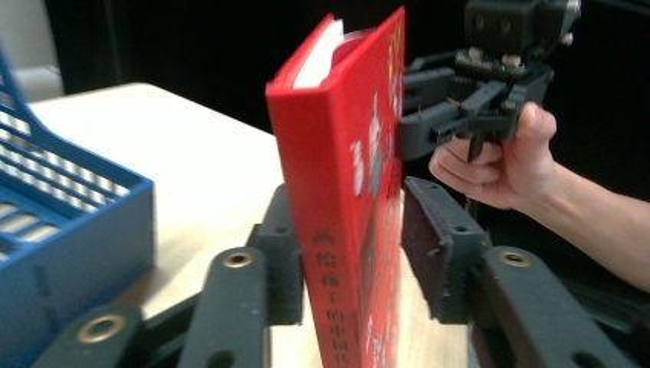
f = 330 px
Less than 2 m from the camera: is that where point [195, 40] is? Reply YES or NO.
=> YES
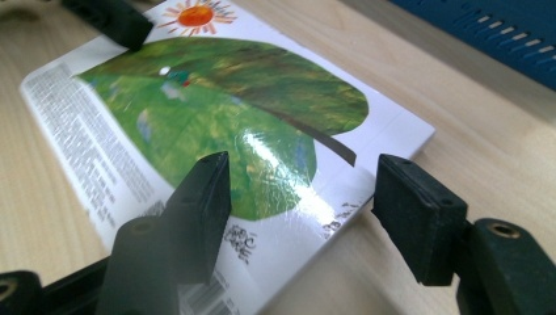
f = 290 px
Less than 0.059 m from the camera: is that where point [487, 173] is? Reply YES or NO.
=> NO
